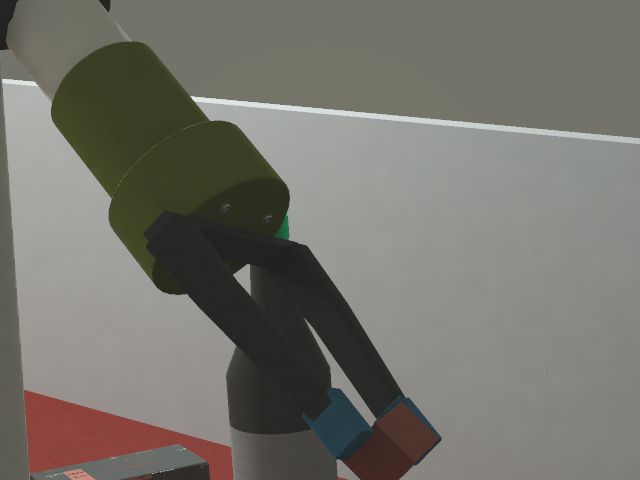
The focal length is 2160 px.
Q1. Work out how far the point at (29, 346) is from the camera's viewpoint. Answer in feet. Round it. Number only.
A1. 7

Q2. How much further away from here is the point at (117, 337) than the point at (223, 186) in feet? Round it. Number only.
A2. 4

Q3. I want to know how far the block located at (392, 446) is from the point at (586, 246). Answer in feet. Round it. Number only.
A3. 3

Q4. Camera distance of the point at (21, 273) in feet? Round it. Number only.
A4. 7

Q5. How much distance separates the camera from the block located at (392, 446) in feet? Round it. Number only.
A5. 3

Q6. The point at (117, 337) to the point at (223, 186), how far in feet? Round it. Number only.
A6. 4

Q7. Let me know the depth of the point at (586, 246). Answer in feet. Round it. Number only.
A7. 5

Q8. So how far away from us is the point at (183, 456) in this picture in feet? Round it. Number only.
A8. 6

